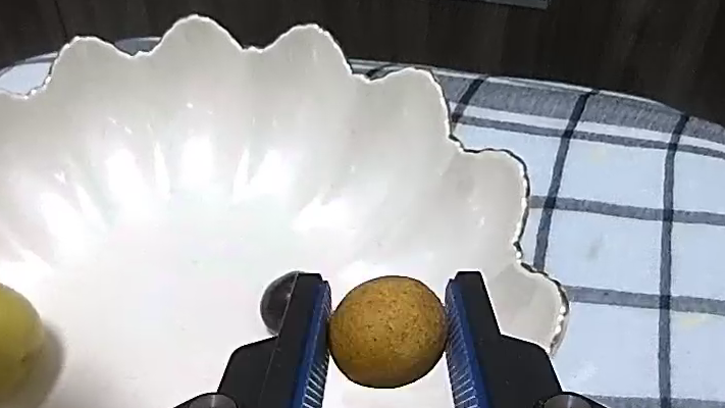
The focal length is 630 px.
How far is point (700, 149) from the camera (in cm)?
33.4
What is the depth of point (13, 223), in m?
0.265
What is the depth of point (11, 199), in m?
0.267
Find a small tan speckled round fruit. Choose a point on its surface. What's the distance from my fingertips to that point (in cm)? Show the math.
Where the fingertips would meet: pixel (392, 295), depth ≈ 12.9 cm
Small tan speckled round fruit: pixel (386, 334), depth ≈ 10.4 cm
Forward = object depth - fingertip depth = 10.4 - 12.9 = -2.5 cm
Right of the fingertips ≈ -0.1 cm
Down from the fingertips ≈ 0.0 cm
Distance = √(forward² + right² + down²) = √((-2.5)² + (-0.1)² + 0.0²) = 2.5 cm
